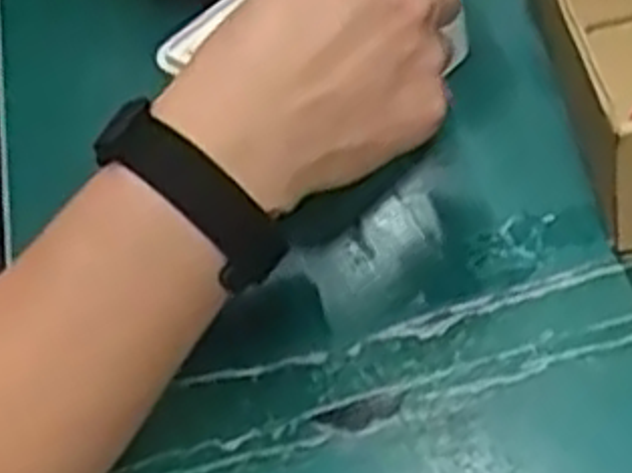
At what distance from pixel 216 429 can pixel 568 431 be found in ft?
0.435

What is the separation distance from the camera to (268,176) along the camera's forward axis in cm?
45.0

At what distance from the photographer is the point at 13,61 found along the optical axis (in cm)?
75.0

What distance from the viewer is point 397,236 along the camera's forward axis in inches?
21.91

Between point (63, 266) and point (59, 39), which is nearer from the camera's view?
point (63, 266)

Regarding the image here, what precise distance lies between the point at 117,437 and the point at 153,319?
4.6cm

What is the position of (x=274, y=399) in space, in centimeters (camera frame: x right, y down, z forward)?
(-1.5, 6.2, 48.9)

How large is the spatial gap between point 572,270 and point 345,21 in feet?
0.467

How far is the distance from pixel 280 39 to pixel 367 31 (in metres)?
0.032

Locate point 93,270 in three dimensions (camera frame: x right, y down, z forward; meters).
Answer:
(-0.073, 0.011, 0.427)

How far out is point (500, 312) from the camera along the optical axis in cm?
50.1

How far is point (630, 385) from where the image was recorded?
466 mm

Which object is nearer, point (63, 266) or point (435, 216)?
point (63, 266)

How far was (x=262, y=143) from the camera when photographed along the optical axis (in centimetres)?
44.4

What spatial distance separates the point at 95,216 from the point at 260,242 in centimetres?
6.0

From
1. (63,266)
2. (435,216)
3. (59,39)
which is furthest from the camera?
(59,39)

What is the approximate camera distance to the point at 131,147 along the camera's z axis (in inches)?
17.54

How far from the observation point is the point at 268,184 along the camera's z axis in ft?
1.482

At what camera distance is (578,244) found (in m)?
0.517

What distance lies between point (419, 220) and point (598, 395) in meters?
0.131

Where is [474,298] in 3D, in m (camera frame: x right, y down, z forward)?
(0.064, 0.025, 0.508)

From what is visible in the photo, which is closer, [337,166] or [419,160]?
[337,166]

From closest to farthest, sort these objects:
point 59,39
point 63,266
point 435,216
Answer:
point 63,266 < point 435,216 < point 59,39
